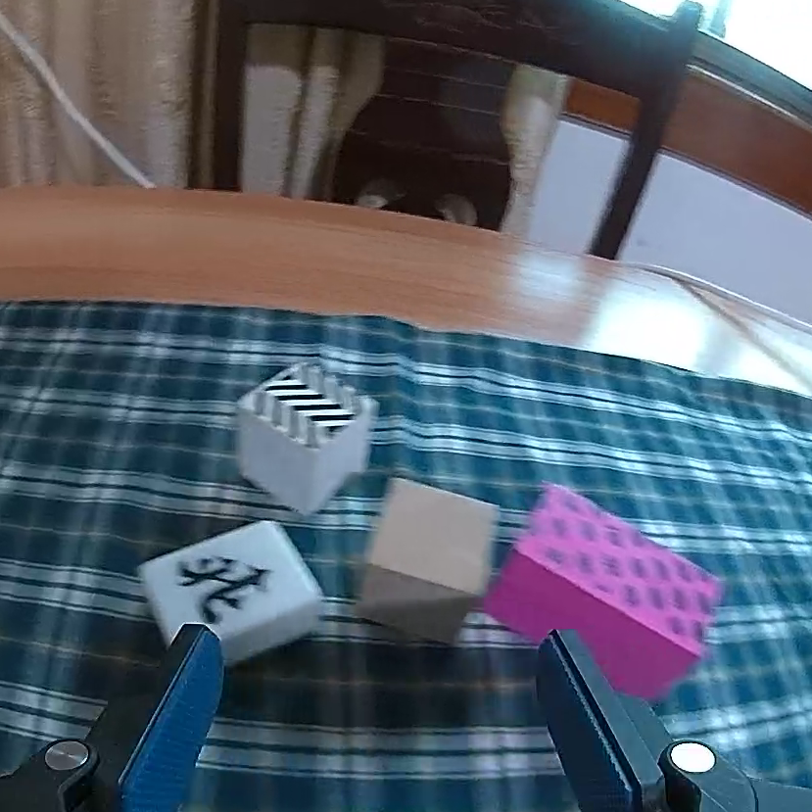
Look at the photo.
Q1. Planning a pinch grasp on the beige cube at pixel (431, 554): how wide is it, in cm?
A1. 3cm

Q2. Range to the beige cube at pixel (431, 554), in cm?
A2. 15cm

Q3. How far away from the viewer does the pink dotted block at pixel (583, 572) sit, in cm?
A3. 15cm

